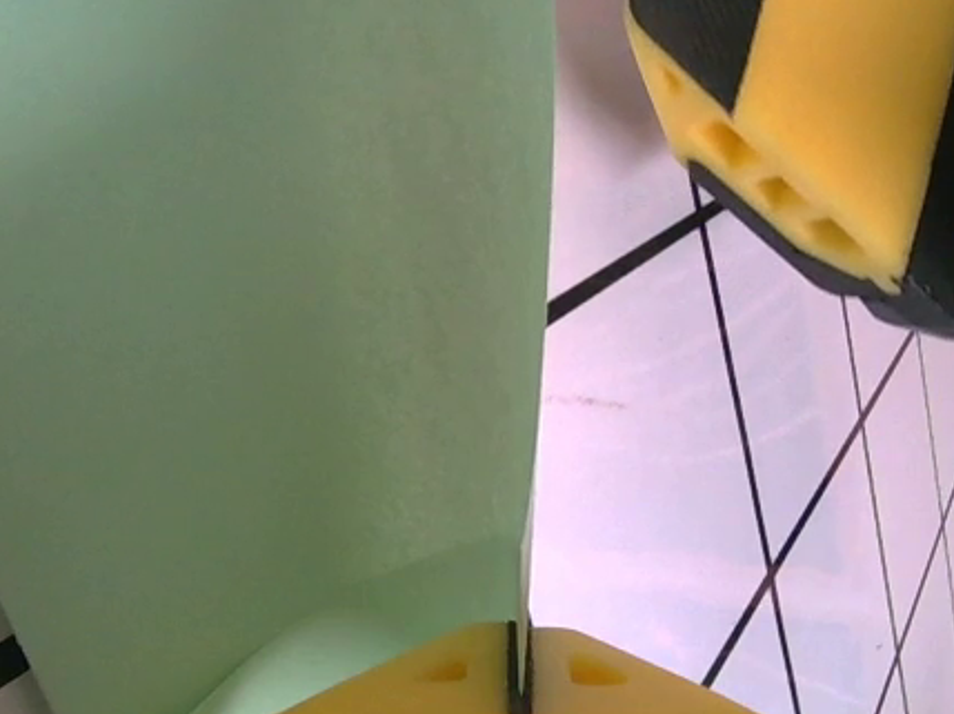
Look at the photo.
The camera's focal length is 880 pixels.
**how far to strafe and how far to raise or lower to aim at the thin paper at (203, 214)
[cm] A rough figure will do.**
Shift it 4 cm to the left and 4 cm up.

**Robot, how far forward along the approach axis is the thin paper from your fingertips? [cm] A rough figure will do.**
Looks like 3 cm.

